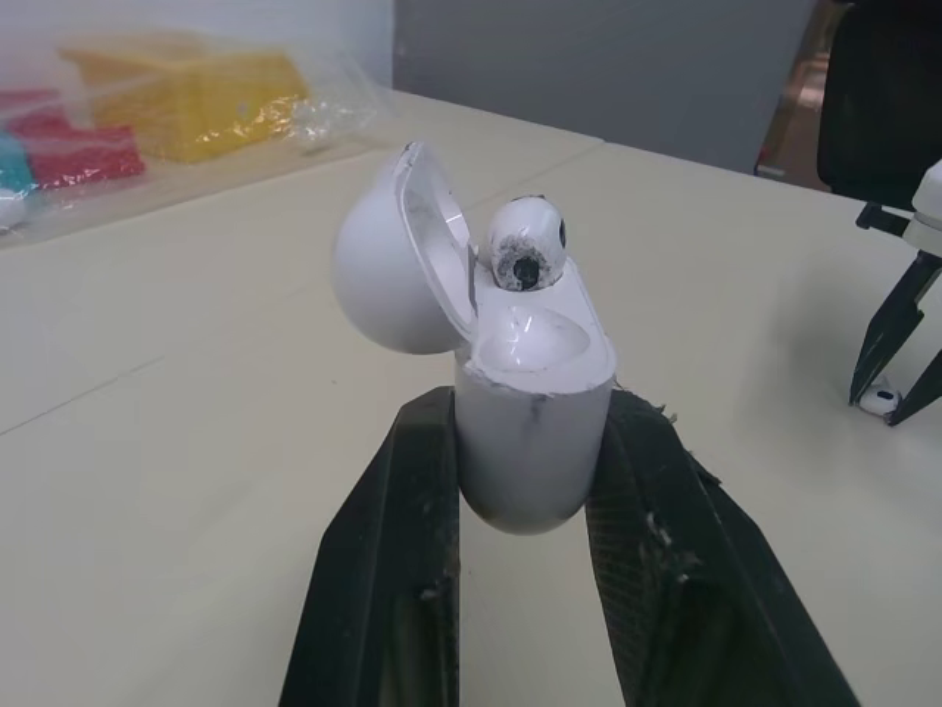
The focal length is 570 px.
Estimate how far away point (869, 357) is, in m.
0.262
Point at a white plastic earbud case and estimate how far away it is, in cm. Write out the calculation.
Pixel: (535, 354)
Opposite edges: (382, 169), (589, 488)
Apparent span = sqrt((589 - 382)**2 + (488 - 169)**2) = 380 px
Actual span ~ 5.0 cm
Distance = focal length * actual span / apparent span = 570 * 5.0 / 380 = 7.5 cm
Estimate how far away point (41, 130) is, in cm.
39.4
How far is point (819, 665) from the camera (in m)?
0.055
